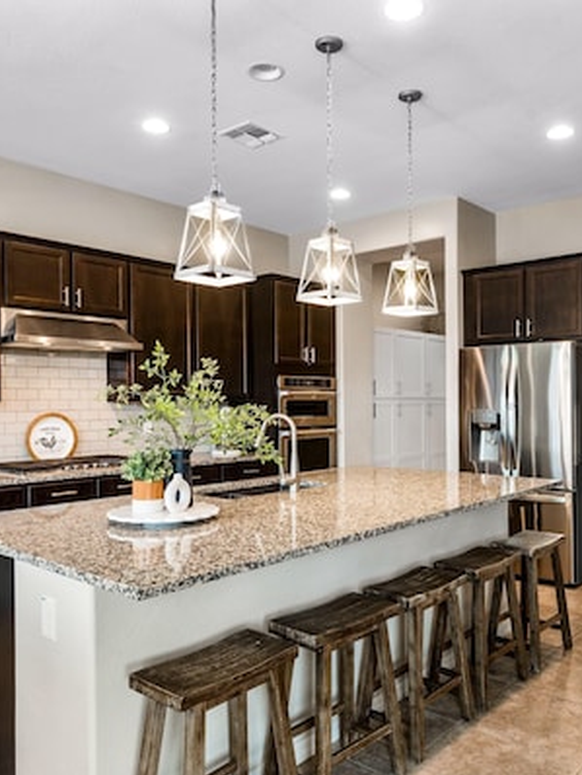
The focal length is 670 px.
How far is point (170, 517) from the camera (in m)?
2.333
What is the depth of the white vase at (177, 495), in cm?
237.9
